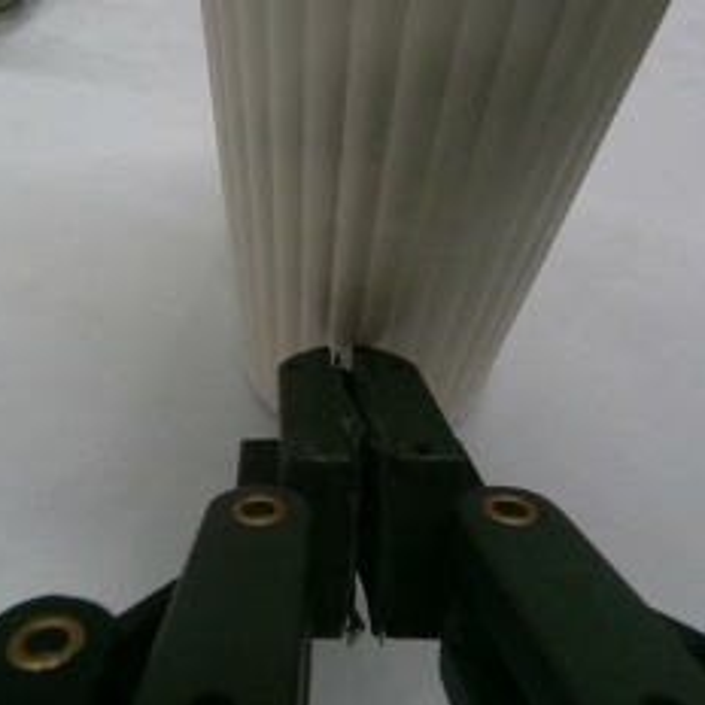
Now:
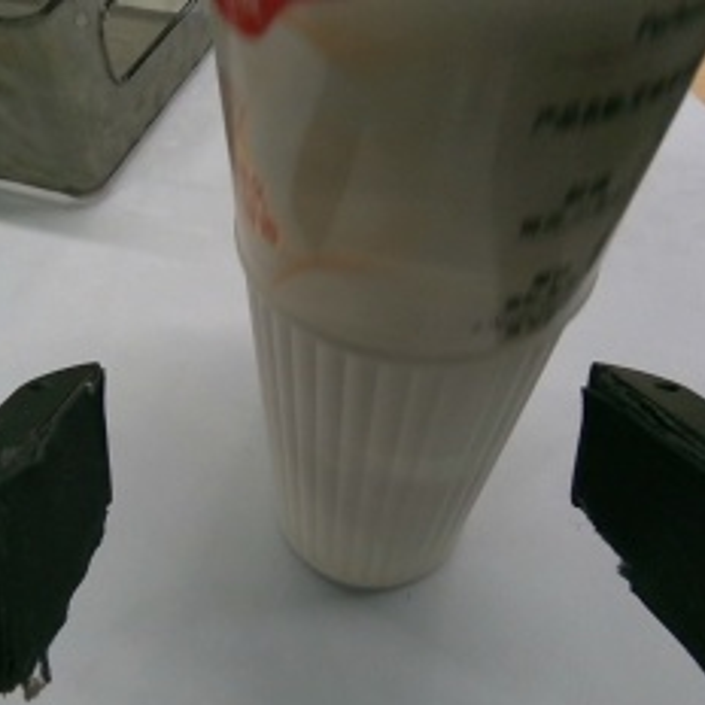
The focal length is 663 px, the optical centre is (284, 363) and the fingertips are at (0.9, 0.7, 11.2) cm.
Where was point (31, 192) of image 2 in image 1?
out of view
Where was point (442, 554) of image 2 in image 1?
[471, 401]
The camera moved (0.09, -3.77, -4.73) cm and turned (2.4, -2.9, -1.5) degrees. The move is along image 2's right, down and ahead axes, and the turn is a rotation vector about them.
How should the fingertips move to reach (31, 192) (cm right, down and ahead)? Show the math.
Match in image 1: out of view, so can't triangulate
Estimated depth ≈ 28.1 cm
Right of the camera = (x - centre x) × depth / focal length = (31 - 284) × 28.1 / 663 = -10.7 cm
Down from the camera = (y - centre y) × depth / focal length = (192 - 363) × 28.1 / 663 = -7.2 cm
Offset = (right, down, depth) - fingertips = (-10.7, -7.2, 28.1) - (0.9, 0.7, 11.2) = (-11.6, -7.9, 16.9) cm
Between the fingers? no
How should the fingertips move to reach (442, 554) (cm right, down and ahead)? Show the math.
Match in image 1: (471, 401)
Lens distortion: small
Without the rotation = (471, 401) rotated by (-2.4, 2.9, 1.5) degrees = (507, 435)
Shift in y = 435 - 554 = -119 px
Pixels from centre = 435 - 363 = 72 px
Depth = (focal length × move down - pixels from centre × move ahead) / shift = (663 × (-3.77) - 72 × (-4.73)) / (-119) = (-2499.51 - (-340.56)) / (-119) = -2158.95 / (-119) = 18.1 cm
Right of the camera = (x - centre x) × depth / focal length = (442 - 284) × 18.1 / 663 = 4.3 cm
Down from the camera = (y - centre y) × depth / focal length = (554 - 363) × 18.1 / 663 = 5.2 cm
Offset = (right, down, depth) - fingertips = (4.3, 5.2, 18.1) - (0.9, 0.7, 11.2) = (3.4, 4.5, 6.9) cm
Between the fingers? no
